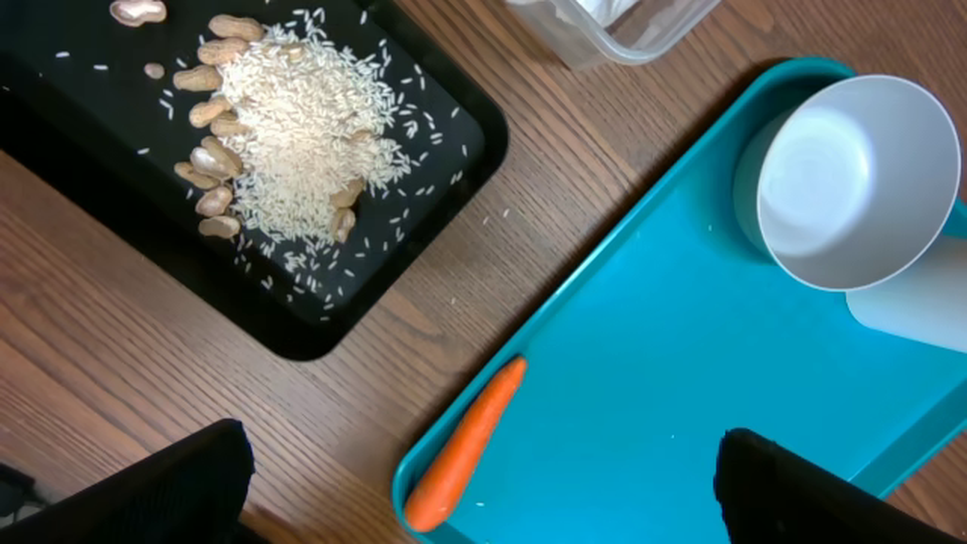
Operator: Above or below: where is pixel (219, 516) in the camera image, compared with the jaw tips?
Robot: below
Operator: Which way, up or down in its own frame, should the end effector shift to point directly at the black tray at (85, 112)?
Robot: up
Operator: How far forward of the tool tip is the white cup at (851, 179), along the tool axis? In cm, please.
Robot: around 24.0cm
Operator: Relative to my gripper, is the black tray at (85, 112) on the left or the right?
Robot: left
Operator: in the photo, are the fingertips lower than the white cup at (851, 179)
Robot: yes
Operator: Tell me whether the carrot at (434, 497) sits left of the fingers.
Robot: yes
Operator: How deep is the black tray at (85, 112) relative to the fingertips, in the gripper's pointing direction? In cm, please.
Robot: around 21.7cm
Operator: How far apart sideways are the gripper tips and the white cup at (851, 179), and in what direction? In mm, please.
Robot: right by 238mm
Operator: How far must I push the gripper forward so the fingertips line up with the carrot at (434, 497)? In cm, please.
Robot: around 15.2cm
